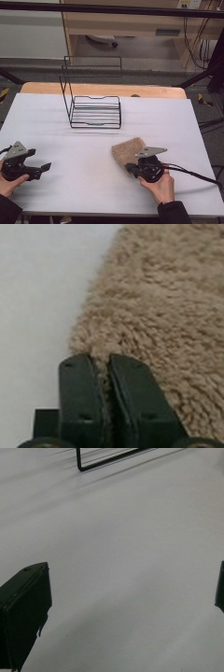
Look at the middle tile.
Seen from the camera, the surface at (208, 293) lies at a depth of 0.155 metres.
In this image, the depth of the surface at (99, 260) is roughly 0.178 metres.
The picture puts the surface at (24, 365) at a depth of 0.152 metres.
